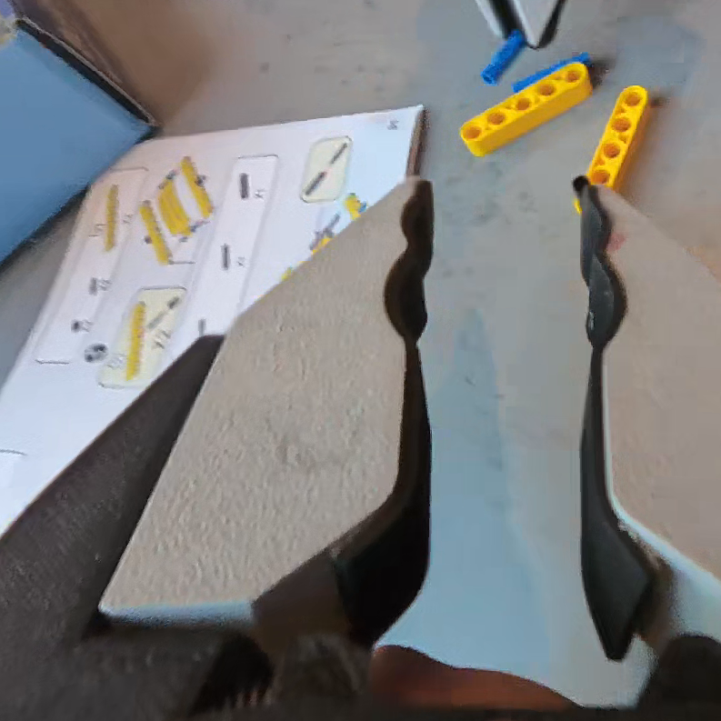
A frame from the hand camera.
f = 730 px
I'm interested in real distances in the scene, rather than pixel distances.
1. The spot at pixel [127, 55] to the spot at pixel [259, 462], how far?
26.3 cm
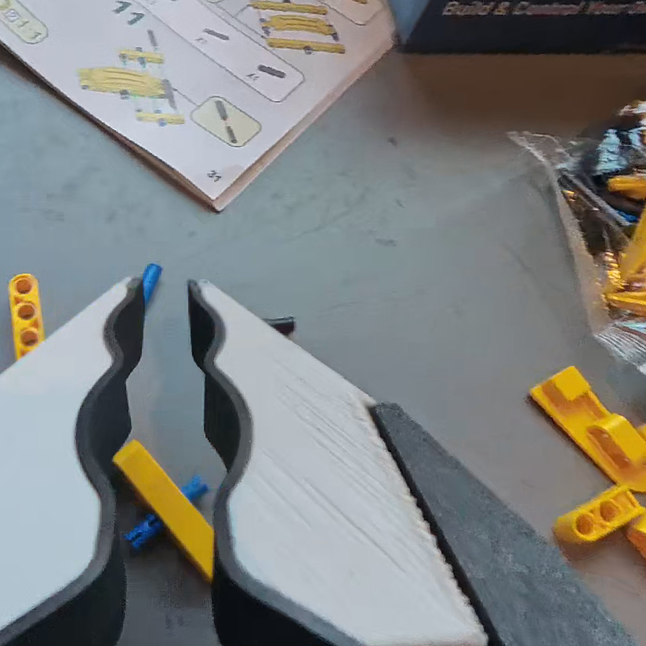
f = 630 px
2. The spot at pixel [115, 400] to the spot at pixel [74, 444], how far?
1.6 cm
